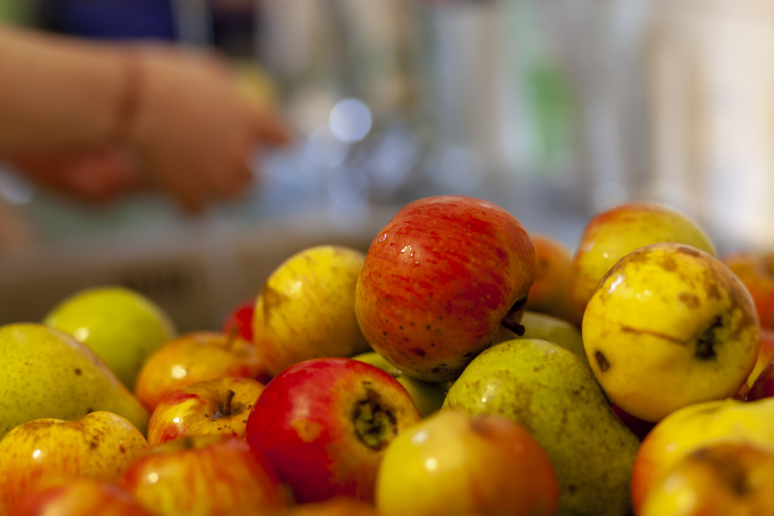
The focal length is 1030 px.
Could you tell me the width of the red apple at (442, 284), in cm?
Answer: Roughly 7.0 cm.
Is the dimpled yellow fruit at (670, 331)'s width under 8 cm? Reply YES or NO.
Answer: YES.
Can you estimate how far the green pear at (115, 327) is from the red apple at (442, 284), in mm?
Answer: Best guess: 189 mm.
